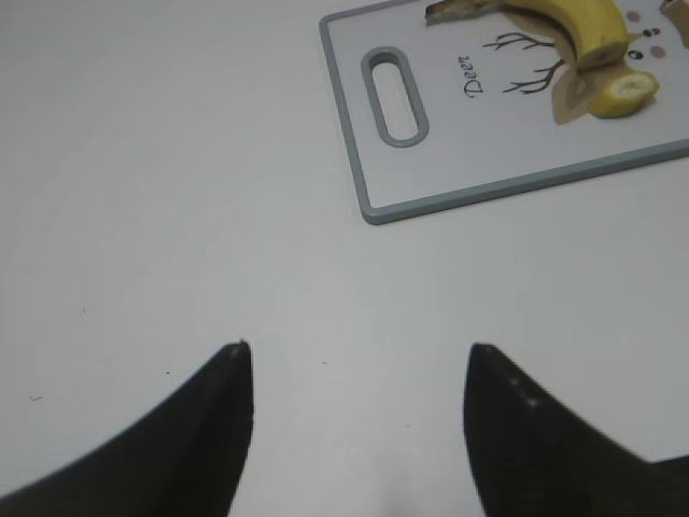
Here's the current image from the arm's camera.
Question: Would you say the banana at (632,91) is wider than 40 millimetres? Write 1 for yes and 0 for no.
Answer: 0

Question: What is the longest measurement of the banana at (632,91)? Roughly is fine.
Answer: 44 millimetres

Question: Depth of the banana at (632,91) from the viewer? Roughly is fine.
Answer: 385 millimetres

